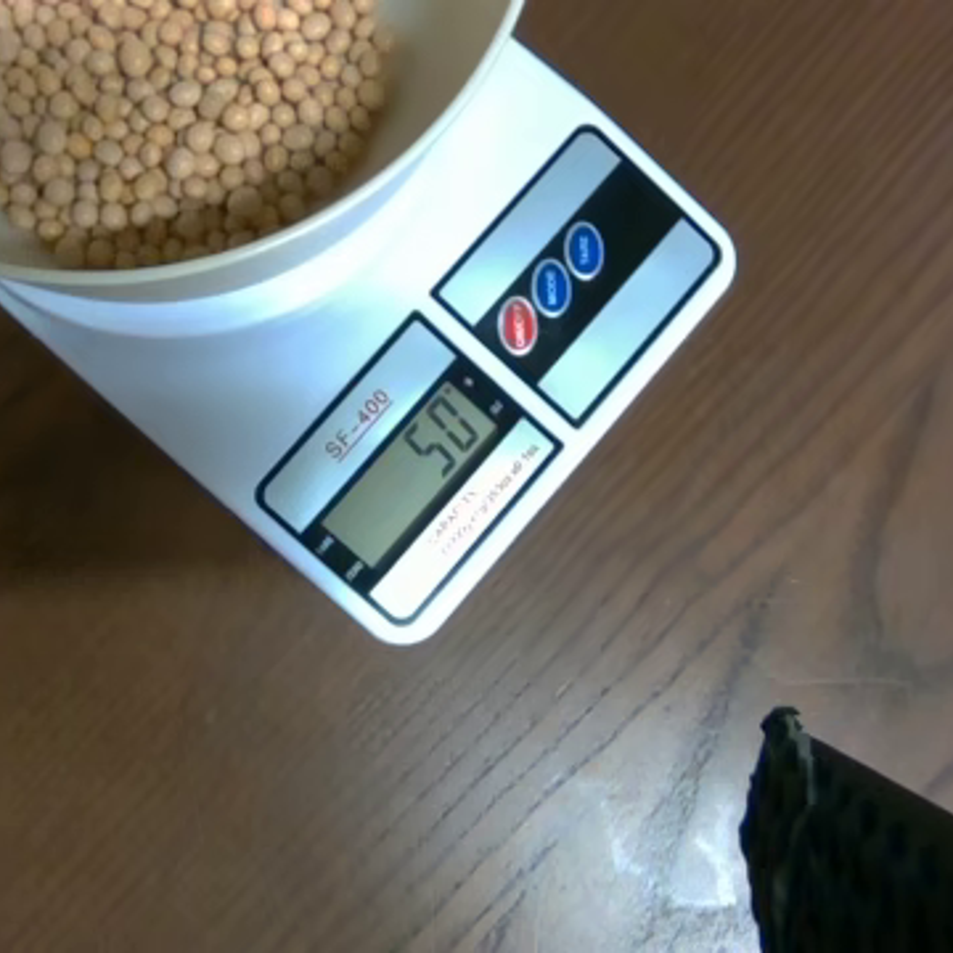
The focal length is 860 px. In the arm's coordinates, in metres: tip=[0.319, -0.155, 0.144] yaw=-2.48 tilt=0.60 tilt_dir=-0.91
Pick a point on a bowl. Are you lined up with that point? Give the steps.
Bowl: pixel (469, 78)
Going straight down, the gripper lands at: (350, 669)
Gap right in the image ≈ 0.021 m
Gap up in the image ≈ 0.117 m
Image right, in the arm's axes = (cos(yaw), sin(yaw)) = (cos(-2.48), sin(-2.48)) = (-0.789, -0.614)
Image up, in the arm's axes = (-sin(yaw), cos(yaw)) = (0.614, -0.789)
Move = gap right · image right + gap up · image up = 0.021 · (-0.789, -0.614) + 0.117 · (0.614, -0.789) = (0.055, -0.105) m
Goal = tip + move = (0.319, -0.155) + (0.055, -0.105) = (0.374, -0.260) m
Length of the move = √(0.055² + (-0.105)²) = 0.119 m
Lined up (within 0.02 m)? 0.119 ≥ 0.02, so no
